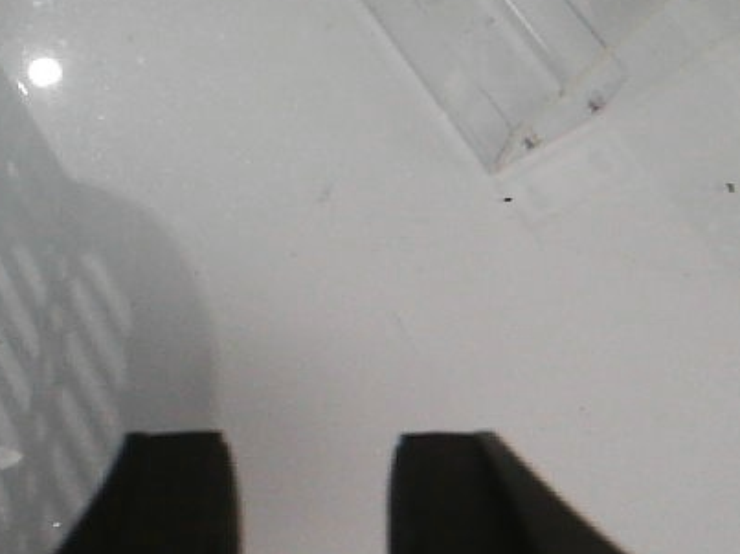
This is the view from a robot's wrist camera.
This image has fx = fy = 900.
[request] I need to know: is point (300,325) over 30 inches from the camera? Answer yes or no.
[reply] no
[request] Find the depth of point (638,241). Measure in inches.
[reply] roughly 14.2 inches
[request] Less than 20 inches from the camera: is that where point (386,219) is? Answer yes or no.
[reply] yes
